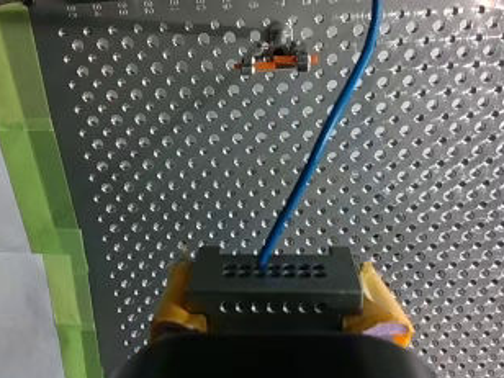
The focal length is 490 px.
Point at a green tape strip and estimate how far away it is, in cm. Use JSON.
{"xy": [0, 28], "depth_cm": 38.6}
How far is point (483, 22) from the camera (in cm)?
37.4
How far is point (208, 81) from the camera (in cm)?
39.8
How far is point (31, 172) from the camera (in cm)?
43.4
